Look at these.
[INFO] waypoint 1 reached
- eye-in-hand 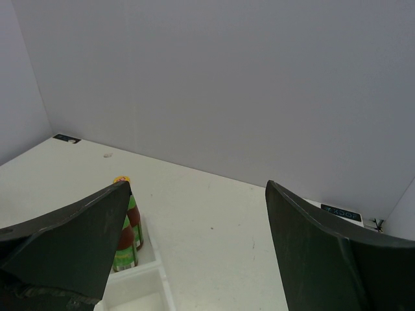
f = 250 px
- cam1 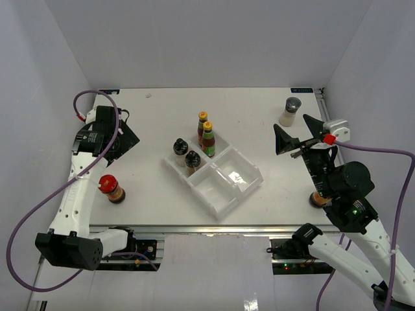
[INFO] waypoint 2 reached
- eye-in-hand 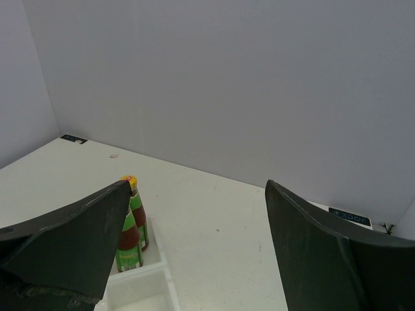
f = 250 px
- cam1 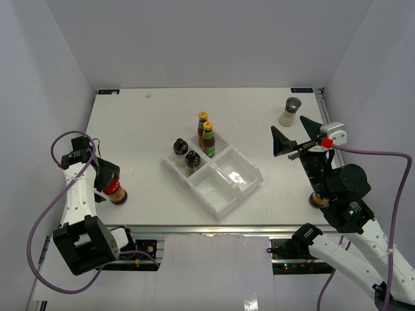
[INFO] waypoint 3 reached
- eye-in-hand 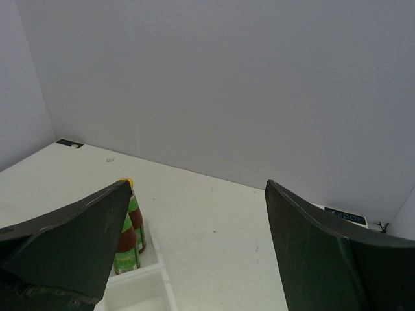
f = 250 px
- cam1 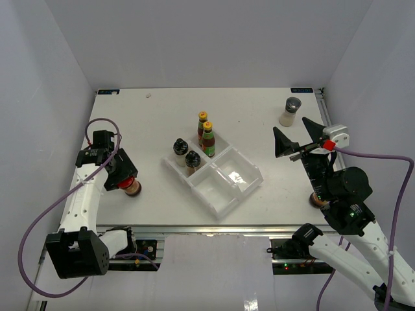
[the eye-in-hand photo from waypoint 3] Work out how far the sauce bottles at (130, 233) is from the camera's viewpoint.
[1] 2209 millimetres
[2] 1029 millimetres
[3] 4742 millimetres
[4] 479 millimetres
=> 4
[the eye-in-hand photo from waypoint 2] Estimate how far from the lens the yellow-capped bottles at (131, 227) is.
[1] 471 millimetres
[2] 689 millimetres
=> 1
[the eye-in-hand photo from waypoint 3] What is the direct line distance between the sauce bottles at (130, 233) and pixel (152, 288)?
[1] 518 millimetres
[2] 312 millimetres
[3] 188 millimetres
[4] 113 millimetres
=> 4
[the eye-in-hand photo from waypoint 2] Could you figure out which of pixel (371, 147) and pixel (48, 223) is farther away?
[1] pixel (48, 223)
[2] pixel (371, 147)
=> 2
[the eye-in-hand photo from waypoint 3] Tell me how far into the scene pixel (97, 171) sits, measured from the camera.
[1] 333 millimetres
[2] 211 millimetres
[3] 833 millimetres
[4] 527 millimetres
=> 3
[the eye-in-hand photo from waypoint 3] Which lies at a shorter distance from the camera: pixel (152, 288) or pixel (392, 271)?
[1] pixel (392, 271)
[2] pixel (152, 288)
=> 1
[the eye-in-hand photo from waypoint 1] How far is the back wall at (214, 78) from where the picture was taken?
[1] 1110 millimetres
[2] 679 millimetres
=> 2
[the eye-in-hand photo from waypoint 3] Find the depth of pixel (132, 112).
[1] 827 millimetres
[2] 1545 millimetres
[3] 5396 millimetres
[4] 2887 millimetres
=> 1
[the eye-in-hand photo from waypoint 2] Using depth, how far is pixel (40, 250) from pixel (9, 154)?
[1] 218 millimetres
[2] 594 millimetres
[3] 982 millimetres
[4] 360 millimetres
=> 3
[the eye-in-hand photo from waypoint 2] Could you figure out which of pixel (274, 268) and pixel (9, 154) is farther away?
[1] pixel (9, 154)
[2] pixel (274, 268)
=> 1
